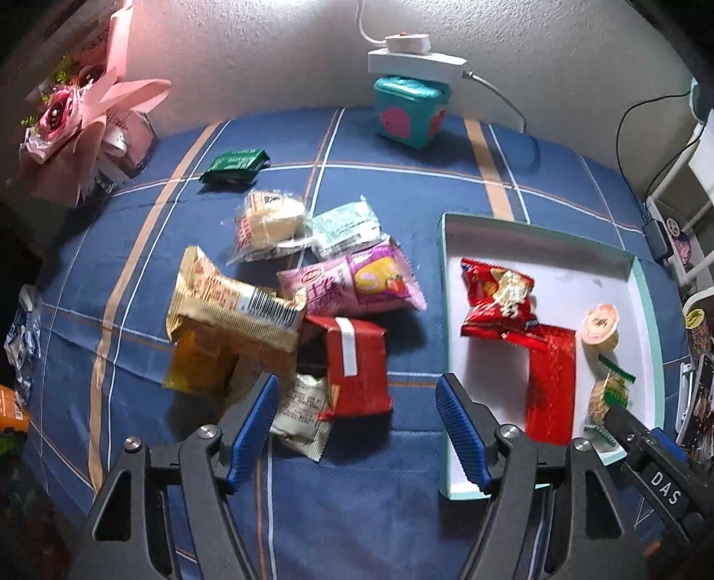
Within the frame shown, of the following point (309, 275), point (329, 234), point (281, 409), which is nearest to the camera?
point (281, 409)

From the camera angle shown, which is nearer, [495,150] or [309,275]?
[309,275]

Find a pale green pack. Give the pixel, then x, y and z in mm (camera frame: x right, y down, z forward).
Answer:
[346,227], at (-8, -68, 228)

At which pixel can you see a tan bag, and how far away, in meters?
(232, 312), 0.153 meters

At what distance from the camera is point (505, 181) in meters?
0.282

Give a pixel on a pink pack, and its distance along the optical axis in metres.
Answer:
(357, 285), 0.195 metres

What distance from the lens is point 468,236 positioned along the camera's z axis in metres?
0.241

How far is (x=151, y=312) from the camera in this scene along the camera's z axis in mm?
233

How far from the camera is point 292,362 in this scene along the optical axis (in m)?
0.180

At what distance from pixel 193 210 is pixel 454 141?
0.357 metres

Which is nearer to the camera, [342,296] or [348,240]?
[342,296]

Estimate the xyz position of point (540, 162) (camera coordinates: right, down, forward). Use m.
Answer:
(0.281, -0.219, 0.304)

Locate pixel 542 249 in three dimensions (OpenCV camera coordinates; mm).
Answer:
(200, -61, 239)

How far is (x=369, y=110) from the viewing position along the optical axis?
346 mm

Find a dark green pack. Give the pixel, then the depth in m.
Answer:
(234, 163), 0.273 m

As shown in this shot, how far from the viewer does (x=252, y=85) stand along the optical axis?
12.10 inches

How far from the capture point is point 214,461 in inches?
2.50

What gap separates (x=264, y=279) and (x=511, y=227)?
24.1 cm

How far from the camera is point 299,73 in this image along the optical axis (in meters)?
0.295

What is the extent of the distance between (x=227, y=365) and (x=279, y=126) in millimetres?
350

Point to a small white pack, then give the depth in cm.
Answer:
(301, 410), 18.4 cm

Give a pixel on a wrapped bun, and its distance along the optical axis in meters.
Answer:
(267, 218), 0.199 meters

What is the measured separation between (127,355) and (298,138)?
1.130ft
